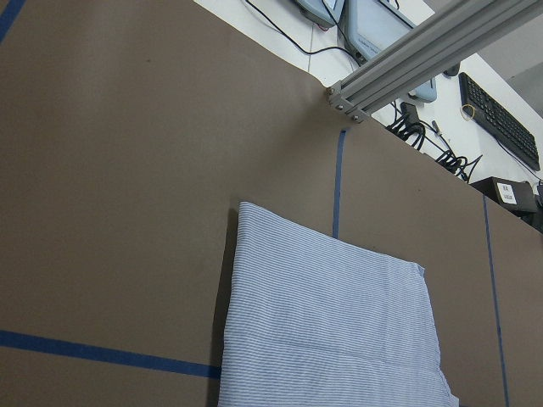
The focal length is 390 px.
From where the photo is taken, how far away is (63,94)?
1.133 feet

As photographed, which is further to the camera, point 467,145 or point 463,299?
point 467,145

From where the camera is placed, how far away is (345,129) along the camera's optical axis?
1.898 feet

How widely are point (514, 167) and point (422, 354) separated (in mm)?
936

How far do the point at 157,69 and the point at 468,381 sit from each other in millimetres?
601

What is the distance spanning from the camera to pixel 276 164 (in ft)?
1.558

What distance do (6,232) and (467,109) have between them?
1156 mm

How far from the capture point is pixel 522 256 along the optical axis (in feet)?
2.699

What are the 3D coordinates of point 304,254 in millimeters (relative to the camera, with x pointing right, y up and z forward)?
(37, -56, 454)

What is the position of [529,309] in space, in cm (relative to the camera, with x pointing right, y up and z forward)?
(50.9, -20.6, 77.5)

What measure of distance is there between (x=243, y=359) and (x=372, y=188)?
32.2 cm

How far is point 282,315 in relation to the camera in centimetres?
40.5

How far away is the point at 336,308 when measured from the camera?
1.498 ft

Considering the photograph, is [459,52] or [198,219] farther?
[459,52]

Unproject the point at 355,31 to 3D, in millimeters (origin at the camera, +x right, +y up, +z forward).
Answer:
(177, 367, 830)

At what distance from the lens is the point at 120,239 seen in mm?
338

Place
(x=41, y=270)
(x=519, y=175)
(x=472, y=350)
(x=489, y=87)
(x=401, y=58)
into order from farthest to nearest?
(x=489, y=87)
(x=519, y=175)
(x=472, y=350)
(x=401, y=58)
(x=41, y=270)

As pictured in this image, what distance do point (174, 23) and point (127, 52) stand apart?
7.8 cm

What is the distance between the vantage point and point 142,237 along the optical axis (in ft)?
1.150

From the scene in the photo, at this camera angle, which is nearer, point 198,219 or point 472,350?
point 198,219

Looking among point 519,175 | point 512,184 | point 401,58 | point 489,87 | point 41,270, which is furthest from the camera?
point 489,87

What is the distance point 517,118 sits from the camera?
1382 mm

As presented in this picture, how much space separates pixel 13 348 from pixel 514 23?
0.546 meters
